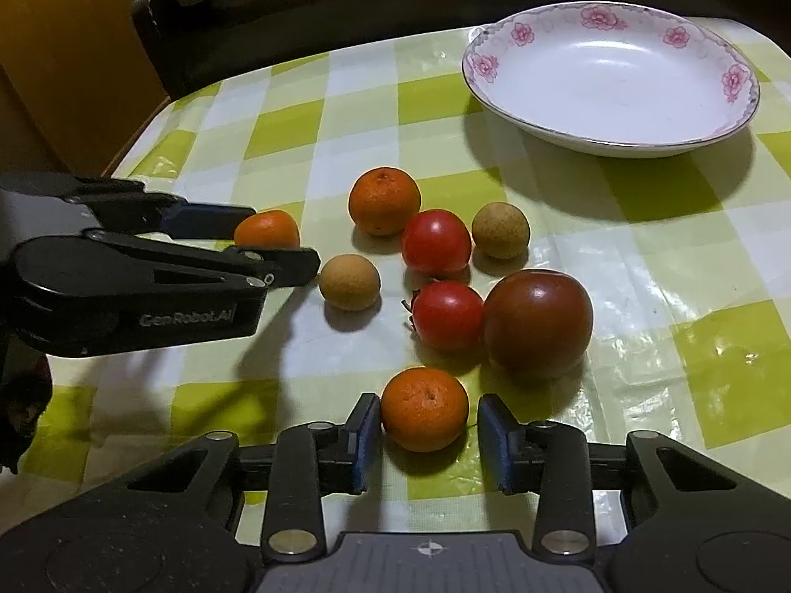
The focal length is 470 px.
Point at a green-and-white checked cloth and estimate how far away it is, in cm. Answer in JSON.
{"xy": [754, 273], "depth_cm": 17.6}
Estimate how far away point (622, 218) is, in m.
0.209
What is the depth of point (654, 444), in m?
0.083
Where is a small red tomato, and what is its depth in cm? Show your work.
Location: (434, 240)
Edge pixels: (401, 243), (471, 243)
Apparent size = 471 - 401 = 70 px
Actual size: about 3.0 cm
Distance = focal length * actual size / apparent size = 470 * 3.0 / 70 = 20.1 cm
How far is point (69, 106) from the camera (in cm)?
54.8
